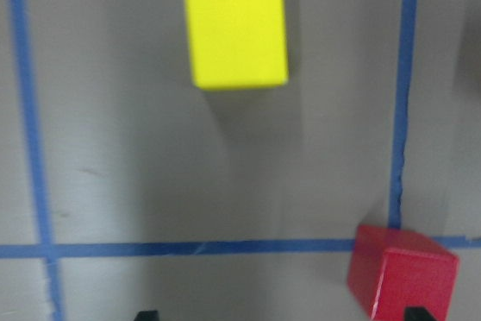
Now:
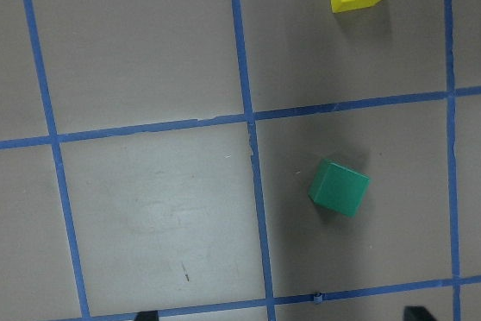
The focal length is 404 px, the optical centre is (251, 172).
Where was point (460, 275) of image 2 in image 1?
out of view
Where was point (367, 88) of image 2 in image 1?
[257, 223]
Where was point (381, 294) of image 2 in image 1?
out of view
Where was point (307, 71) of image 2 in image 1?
[154, 186]
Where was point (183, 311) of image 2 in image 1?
out of view
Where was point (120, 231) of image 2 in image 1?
out of view
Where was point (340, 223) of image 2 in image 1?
out of view
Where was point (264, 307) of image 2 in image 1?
out of view
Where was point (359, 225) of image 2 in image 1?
out of view
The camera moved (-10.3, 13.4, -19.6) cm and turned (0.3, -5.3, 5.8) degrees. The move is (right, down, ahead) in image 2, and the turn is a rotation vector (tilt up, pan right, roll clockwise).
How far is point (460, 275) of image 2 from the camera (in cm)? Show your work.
In image 1: out of view, so can't triangulate
Depth by eye ≈ 51.7 cm
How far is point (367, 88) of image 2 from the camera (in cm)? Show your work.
In image 1: (257, 223)
Lens distortion: small
Without the rotation = (257, 223) rotated by (-0.3, 5.3, -5.8) degrees = (300, 223)
Disparity in y = 223 - 88 = 135 px
Pixels from centre = 223 - 172 = 51 px
Depth = (focal length · move down - pixels from centre · move ahead) / disparity = (404 · 13.4 - 51 · (-19.6)) / 135 = (5413.6 - (-999.6)) / 135 = 6413.2 / 135 = 47.5 cm
